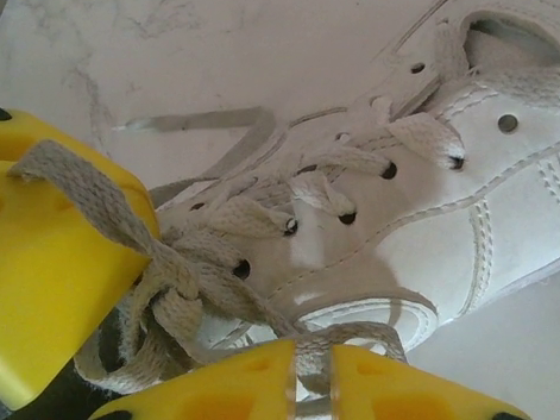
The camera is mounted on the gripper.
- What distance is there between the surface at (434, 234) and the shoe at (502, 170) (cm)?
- Around 2.0 cm.
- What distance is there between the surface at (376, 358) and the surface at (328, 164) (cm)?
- Around 4.0 cm.
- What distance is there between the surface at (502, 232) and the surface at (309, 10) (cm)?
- Around 16.6 cm.
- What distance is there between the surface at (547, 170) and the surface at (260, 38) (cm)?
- Around 18.3 cm.
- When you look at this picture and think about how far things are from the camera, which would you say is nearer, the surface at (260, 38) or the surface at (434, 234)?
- The closer one is the surface at (434, 234).
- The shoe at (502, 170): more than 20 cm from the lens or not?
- no
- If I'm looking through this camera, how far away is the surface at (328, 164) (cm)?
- 10.0 cm from the camera.
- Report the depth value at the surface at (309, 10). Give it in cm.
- It's 22.6 cm away.
